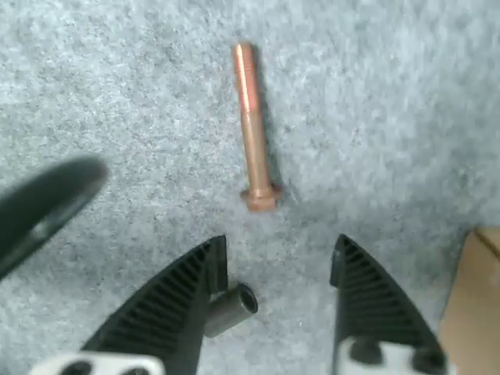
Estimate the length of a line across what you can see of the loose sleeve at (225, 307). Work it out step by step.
Real span: about 1.9 cm
Endpoints: (217, 296), (237, 324)
Span in pixels = sqrt((237 - 217)^2 + (324 - 296)^2) = 34 px
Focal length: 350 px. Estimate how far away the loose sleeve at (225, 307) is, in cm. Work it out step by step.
Depth = focal length * real span / span in pixels = 350 * 1.9 / 34 = 19.6 cm
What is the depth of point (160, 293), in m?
0.100
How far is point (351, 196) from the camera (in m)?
0.179
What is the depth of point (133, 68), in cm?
15.5
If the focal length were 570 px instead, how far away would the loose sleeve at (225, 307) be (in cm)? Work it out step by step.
Depth = focal length * real span / span in pixels = 570 * 1.9 / 34 = 31.9 cm
